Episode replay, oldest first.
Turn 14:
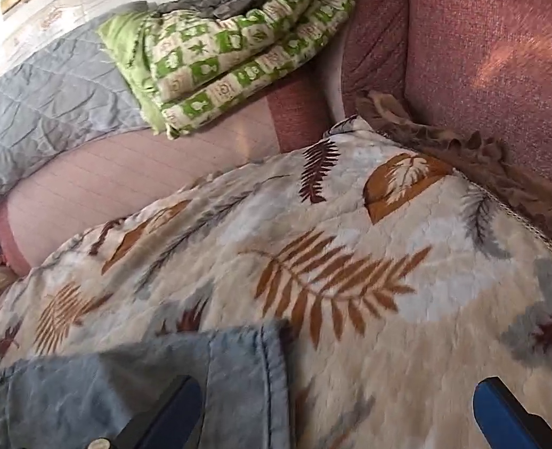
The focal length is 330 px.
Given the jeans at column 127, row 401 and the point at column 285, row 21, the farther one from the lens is the point at column 285, row 21.
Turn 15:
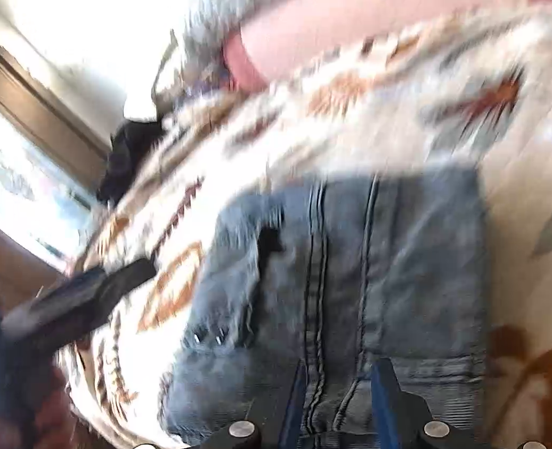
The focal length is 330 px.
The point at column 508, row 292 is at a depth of 0.156 meters.
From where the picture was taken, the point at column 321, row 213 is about 0.219 meters away.
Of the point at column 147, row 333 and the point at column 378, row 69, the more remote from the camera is the point at column 378, row 69.
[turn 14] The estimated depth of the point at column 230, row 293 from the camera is 0.311 meters.
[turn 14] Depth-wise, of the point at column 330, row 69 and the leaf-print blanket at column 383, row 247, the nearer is the leaf-print blanket at column 383, row 247.
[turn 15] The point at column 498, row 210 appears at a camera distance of 0.194 meters.
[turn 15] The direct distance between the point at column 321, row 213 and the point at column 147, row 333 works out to 0.289 meters.
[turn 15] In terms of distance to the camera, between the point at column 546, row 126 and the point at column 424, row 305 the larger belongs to the point at column 546, row 126.
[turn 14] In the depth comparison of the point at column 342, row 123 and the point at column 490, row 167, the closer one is the point at column 490, row 167.
